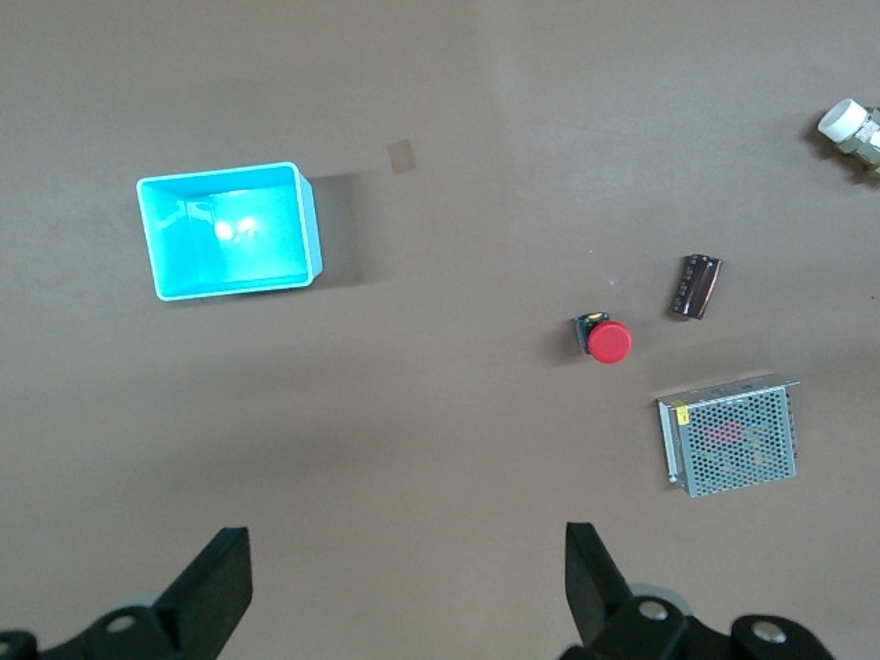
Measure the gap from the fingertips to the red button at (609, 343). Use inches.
14.0
